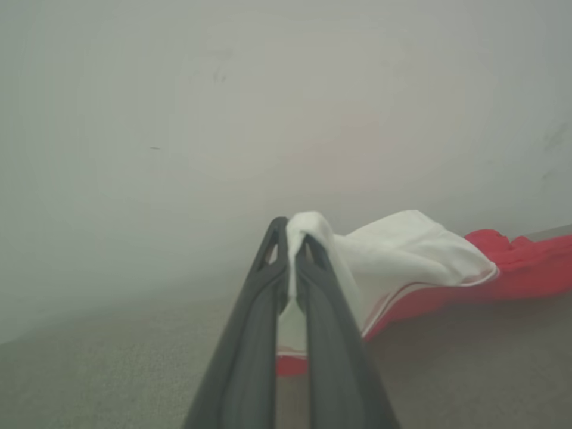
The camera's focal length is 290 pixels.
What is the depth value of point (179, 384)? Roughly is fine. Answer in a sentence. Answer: From the lens, point (179, 384) is about 27 cm away.
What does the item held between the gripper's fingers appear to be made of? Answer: It appears to be made of soft fabric.
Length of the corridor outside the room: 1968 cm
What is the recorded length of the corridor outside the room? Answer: 1968 cm
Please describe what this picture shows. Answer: A dark gripper holds up part of a white and red cloth that trails across a grey surface in front of a plain, pale wall.
